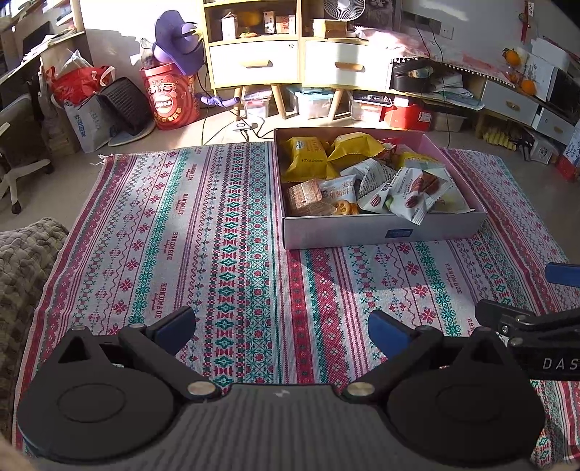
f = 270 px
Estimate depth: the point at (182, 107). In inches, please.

43.8

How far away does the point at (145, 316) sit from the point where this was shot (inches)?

9.3

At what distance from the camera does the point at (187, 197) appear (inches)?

13.6

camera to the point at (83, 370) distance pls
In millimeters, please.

55

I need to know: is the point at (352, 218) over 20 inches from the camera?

no

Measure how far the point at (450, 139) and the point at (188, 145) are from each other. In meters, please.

1.263

